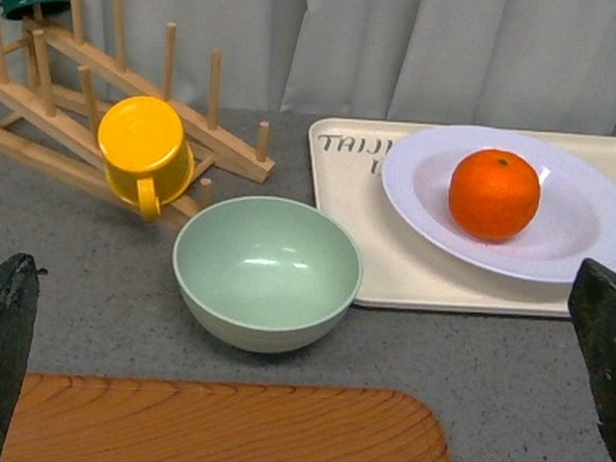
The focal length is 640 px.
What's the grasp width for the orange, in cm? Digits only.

7.3

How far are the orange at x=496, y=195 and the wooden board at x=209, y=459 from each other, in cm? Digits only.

31.3

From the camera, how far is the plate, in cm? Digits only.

60.1

